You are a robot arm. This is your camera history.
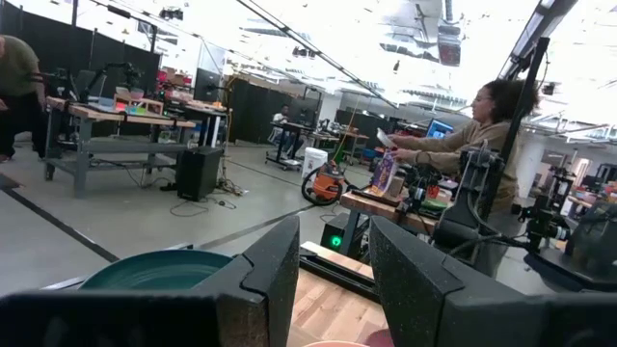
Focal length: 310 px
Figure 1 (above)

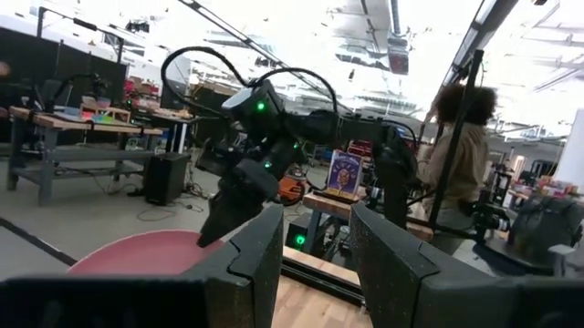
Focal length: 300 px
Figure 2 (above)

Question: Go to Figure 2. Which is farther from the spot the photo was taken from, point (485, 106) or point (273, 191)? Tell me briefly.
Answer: point (485, 106)

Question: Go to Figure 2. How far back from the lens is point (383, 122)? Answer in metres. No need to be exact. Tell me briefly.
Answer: Roughly 0.5 m.

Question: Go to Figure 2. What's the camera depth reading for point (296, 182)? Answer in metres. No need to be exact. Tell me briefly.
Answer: 5.1 m.

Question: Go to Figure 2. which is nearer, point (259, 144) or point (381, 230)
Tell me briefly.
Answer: Point (381, 230).

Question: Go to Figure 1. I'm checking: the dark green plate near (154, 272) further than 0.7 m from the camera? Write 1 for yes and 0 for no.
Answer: 0

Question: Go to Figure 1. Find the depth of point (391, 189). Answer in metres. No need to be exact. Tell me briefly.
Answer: Somewhere near 2.1 m.

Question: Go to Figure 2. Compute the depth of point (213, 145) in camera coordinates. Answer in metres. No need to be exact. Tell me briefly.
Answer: About 0.4 m.

